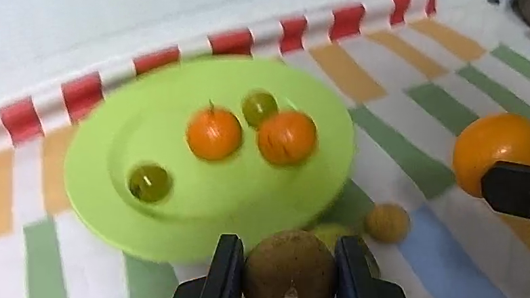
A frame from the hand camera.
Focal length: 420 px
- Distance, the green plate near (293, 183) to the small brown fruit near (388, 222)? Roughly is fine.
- 7 cm
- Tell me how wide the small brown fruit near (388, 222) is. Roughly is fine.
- 3 cm
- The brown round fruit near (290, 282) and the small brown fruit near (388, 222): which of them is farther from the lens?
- the small brown fruit
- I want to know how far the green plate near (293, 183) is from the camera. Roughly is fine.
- 28 cm
